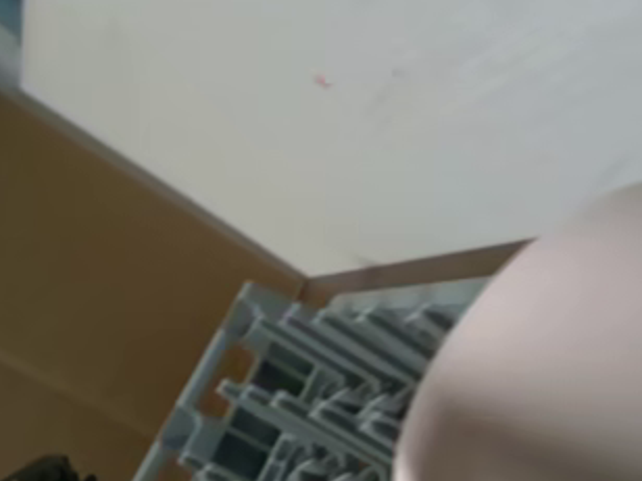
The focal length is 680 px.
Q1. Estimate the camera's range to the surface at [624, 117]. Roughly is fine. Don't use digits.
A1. two hundred ninety-two millimetres

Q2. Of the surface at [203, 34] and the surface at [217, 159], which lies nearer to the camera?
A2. the surface at [203, 34]

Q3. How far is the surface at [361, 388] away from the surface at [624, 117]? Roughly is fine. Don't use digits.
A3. two hundred fifty-eight millimetres

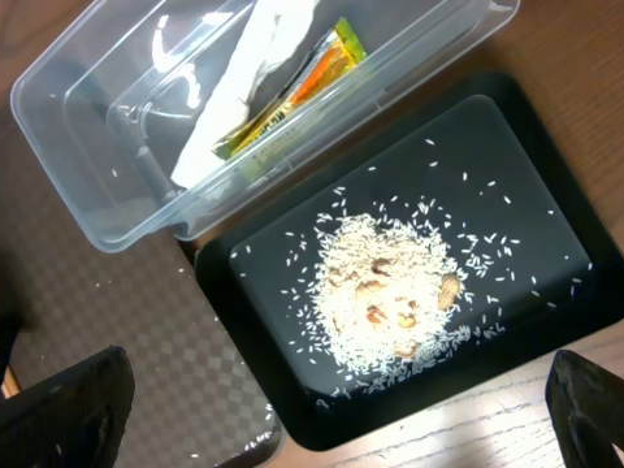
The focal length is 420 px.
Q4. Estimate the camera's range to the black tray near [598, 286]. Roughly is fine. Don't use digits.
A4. two hundred eighty-eight millimetres

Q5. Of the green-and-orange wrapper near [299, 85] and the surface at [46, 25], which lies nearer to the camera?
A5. the green-and-orange wrapper near [299, 85]

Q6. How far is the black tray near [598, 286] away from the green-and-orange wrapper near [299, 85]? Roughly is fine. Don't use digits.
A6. two hundred fifty-nine millimetres

